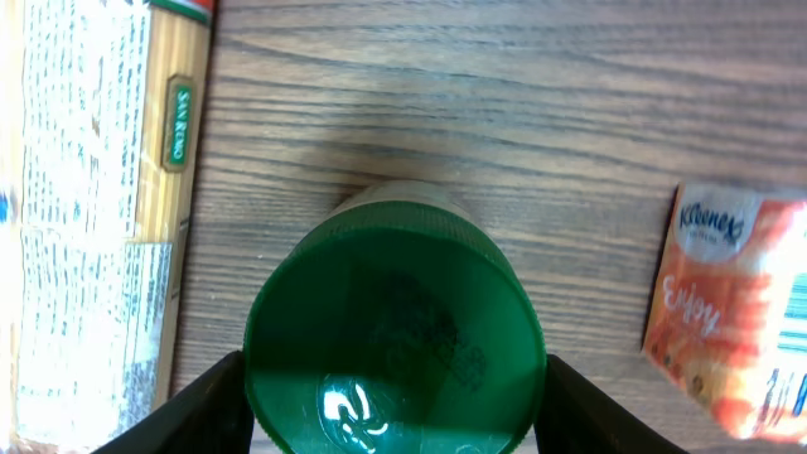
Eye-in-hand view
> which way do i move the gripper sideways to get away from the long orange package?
Left.
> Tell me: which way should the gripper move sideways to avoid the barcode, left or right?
Left.
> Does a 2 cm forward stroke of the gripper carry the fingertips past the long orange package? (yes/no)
No.
